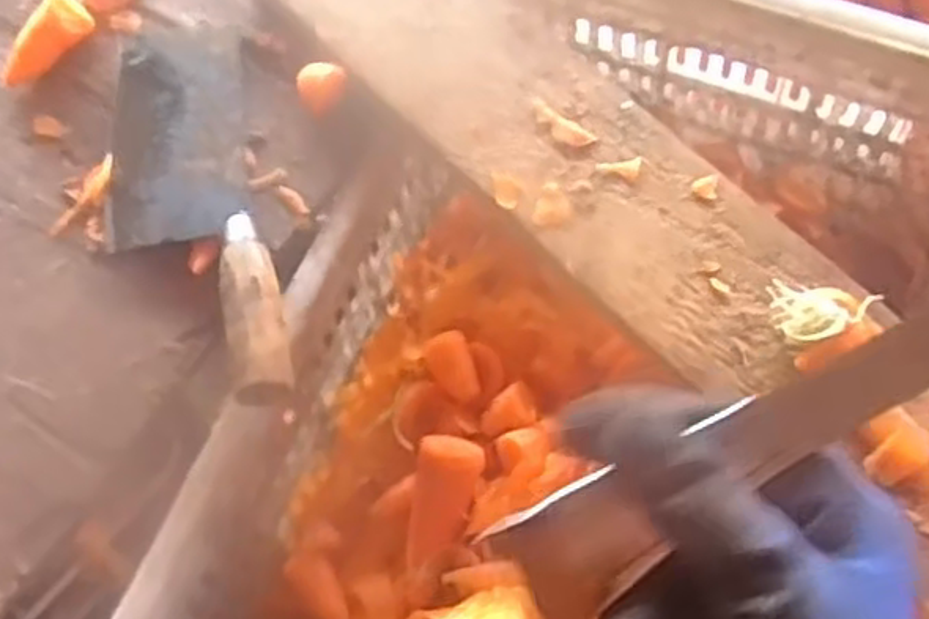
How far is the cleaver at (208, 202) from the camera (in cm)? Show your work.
Endpoints: (179, 28), (241, 402)
Physical span: about 20.7 cm
Span in pixels = sqrt((241 - 179)^2 + (402 - 28)^2) = 379 px
Focal length: about 1050 px
Depth = focal length * physical span / span in pixels = 1050 * 20.7 / 379 = 57.3 cm
